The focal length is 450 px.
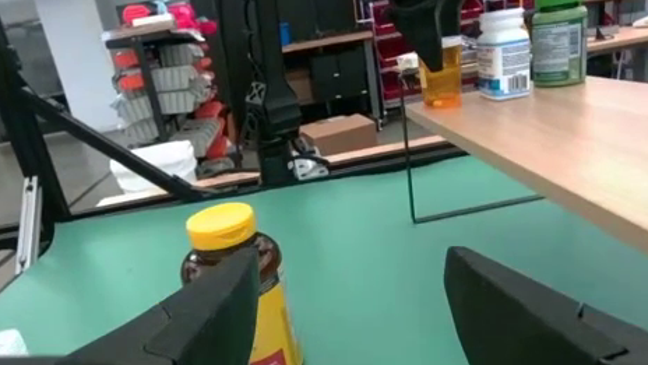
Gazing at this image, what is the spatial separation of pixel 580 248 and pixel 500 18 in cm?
23.1

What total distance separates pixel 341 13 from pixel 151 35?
194.7 centimetres

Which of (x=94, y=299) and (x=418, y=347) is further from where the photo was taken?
(x=94, y=299)

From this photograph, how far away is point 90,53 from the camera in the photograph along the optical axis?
4.530m

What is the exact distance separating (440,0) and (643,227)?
302 mm

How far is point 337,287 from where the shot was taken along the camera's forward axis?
0.442 metres

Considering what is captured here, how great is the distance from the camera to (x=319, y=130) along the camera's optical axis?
3.230 m

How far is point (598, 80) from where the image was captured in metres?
0.448

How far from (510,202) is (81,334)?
0.497m

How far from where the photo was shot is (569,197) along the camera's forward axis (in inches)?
9.03

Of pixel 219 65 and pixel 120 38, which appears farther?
pixel 219 65

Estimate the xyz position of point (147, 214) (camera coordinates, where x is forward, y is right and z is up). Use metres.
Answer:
(0.705, -0.282, -0.051)

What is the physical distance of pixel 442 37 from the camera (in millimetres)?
438

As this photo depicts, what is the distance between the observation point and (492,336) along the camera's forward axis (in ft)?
0.276

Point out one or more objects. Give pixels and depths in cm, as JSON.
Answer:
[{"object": "white bottle", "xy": [504, 51], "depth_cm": 41.3}, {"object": "white cap", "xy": [451, 42], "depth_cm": 44.5}, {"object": "green-capped bottle", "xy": [560, 31], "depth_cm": 43.4}]

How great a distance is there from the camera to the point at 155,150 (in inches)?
91.34

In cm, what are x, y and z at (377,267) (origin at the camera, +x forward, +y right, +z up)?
(46.4, 5.5, -8.8)

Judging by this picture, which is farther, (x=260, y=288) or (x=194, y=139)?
(x=194, y=139)
